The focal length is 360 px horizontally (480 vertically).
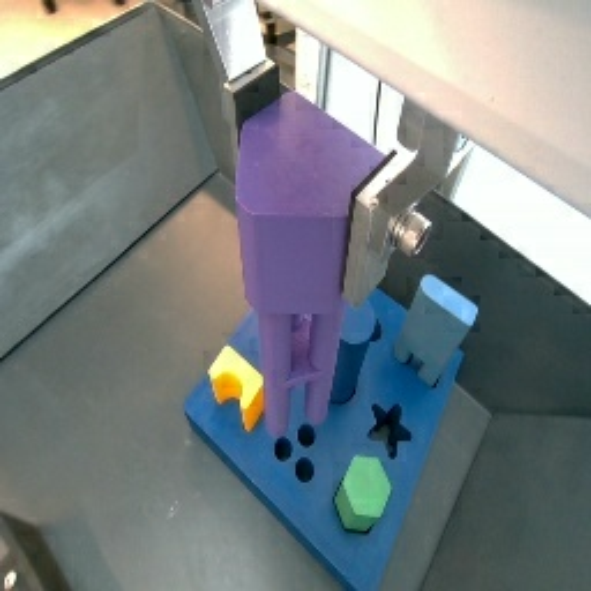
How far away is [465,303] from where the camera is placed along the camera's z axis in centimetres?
32.8

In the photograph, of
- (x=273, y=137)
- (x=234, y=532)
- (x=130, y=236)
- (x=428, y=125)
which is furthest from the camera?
(x=130, y=236)

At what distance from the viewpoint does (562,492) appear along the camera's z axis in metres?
0.333

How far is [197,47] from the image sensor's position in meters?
0.527

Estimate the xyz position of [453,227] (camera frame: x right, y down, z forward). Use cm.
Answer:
(17.9, -5.6, 39.0)

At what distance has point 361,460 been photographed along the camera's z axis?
31.5 centimetres

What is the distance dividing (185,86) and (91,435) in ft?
1.365

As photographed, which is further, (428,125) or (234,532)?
(234,532)

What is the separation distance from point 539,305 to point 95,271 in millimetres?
546

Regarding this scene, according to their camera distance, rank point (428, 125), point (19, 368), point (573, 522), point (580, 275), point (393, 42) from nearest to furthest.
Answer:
point (393, 42), point (428, 125), point (573, 522), point (580, 275), point (19, 368)

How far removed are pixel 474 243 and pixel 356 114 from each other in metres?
0.217

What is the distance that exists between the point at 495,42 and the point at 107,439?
460 millimetres

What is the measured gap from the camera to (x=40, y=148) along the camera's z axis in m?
0.472

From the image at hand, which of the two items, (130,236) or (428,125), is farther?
(130,236)

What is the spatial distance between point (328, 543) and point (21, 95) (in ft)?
1.787

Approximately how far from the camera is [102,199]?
512 mm

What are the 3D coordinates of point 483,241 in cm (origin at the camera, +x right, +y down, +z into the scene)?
(20.3, -4.2, 37.3)

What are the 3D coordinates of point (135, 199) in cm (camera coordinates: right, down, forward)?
(-23.0, -10.7, 53.6)

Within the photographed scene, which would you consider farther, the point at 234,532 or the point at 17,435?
the point at 17,435

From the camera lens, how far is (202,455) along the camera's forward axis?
41.1 cm

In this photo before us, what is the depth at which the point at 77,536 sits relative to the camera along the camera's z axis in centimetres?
37.2

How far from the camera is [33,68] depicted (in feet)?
1.541

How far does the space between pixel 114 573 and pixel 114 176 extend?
0.385 metres
